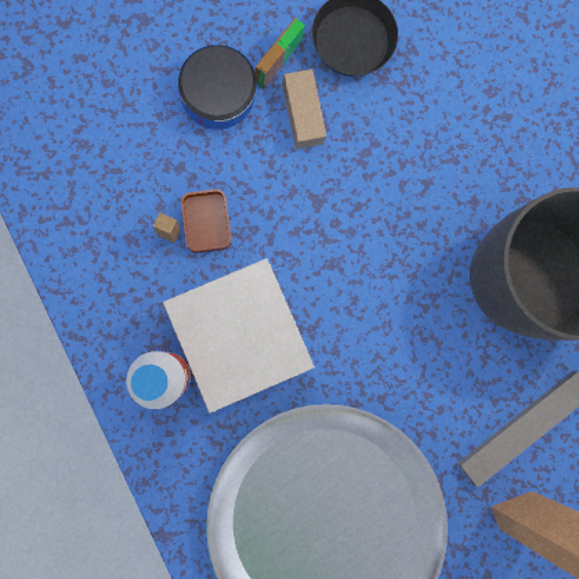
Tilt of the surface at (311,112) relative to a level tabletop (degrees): 0
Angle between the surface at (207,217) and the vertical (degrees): 90
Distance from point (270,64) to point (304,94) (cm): 4.9
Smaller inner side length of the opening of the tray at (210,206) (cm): 4.5
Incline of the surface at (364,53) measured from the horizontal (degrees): 0
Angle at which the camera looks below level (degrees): 81
